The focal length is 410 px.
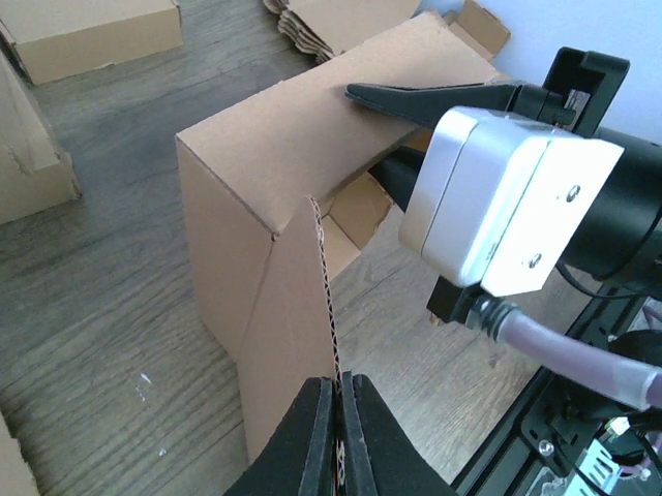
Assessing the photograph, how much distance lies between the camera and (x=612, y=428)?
1.531ft

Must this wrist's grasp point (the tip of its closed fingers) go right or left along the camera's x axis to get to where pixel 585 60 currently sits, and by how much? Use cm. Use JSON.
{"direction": "right", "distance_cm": 8.3}

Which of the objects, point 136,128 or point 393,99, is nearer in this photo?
point 393,99

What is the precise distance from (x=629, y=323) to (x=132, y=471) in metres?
0.61

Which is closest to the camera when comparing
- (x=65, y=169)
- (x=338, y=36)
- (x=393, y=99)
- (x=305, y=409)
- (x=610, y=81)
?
(x=305, y=409)

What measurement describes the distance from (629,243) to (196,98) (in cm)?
48.3

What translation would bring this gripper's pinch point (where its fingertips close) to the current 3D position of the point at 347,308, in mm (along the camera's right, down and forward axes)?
(12, 27, 344)

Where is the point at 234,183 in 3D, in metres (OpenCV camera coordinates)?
(-0.039, -0.027, 0.158)

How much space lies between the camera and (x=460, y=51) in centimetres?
23.8

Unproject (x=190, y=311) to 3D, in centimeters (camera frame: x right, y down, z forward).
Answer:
(-14.0, 5.8, 39.1)

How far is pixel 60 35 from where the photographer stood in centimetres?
41.8

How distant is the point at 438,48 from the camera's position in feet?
0.76

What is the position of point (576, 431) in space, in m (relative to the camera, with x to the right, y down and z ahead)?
(0.267, 0.199, 0.443)

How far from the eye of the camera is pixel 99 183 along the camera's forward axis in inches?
16.41

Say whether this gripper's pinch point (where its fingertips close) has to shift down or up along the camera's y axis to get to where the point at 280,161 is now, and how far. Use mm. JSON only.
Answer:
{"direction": "up", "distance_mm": 72}

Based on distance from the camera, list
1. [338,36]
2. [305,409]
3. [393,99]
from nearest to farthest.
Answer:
[305,409], [393,99], [338,36]

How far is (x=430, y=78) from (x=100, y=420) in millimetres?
361

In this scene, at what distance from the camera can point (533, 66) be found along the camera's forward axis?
62.0 centimetres

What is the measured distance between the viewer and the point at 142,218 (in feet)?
1.36

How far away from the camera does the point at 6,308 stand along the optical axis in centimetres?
34.8

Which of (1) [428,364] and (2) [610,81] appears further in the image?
(1) [428,364]

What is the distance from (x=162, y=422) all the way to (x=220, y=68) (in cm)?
42.5

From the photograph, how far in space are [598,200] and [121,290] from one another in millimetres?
384

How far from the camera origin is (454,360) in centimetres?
44.9

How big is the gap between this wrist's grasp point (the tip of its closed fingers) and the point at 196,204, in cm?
12.8

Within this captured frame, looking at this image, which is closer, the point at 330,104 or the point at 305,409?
the point at 305,409

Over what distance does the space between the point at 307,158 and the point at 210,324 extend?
240mm
